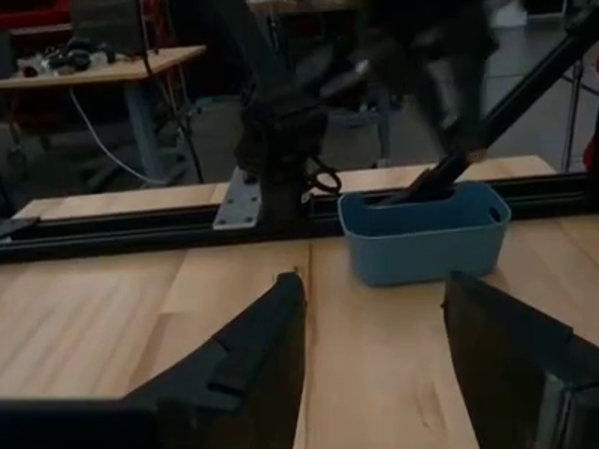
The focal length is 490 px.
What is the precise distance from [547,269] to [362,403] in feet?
0.774

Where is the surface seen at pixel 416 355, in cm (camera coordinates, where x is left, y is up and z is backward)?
(-9.1, -10.2, -37.2)

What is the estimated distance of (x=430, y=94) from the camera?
0.287 metres

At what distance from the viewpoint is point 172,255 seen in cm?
55.2

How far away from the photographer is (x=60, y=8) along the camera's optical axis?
302.2cm

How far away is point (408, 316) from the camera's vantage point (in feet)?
1.351

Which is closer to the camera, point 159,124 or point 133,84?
point 133,84

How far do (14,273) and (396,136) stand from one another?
110.03 inches

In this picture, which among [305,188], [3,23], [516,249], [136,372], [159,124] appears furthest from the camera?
[3,23]

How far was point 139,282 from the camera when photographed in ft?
1.672

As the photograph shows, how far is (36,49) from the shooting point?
9.488 ft

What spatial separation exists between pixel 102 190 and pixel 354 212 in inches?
105.19

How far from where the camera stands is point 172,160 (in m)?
3.080

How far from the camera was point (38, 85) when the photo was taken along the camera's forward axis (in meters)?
2.254

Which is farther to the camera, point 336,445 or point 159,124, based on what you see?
point 159,124

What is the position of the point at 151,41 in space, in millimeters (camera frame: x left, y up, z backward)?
(873, 1091, -2875)

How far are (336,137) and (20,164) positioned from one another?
2.137 m

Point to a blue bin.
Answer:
[423, 233]
